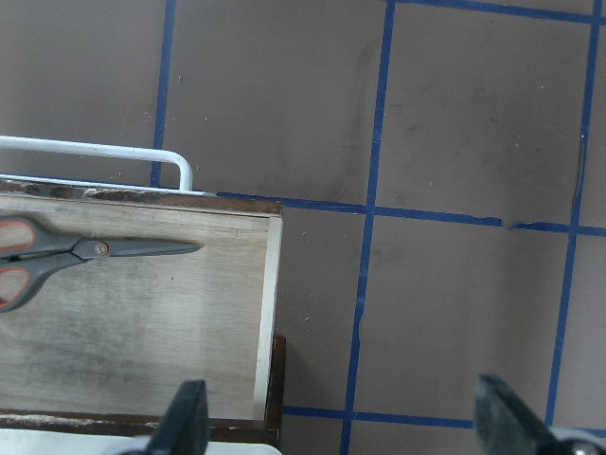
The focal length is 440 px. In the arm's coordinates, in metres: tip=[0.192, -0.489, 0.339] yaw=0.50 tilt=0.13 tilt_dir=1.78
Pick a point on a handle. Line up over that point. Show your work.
Handle: at (9, 142)
Spot straight below the gripper: (307, 285)
Error right in the picture ≈ -0.231 m
Error up in the picture ≈ 0.132 m
Picture right, in the arm's axes = (cos(yaw), sin(yaw)) = (cos(0.50), sin(0.50)) = (0.878, 0.479)
Picture up, in the arm's axes = (-sin(yaw), cos(yaw)) = (-0.479, 0.878)
Move = error right × picture right + error up × picture up = -0.231 × (0.878, 0.479) + 0.132 × (-0.479, 0.878) = (-0.266, 0.005) m
Target = tip + move = (0.192, -0.489) + (-0.266, 0.005) = (-0.074, -0.484) m
Distance to move = √((-0.266)² + 0.005²) = 0.266 m
Lined up before moving (within 0.02 m)? 0.266 ≥ 0.02, so no
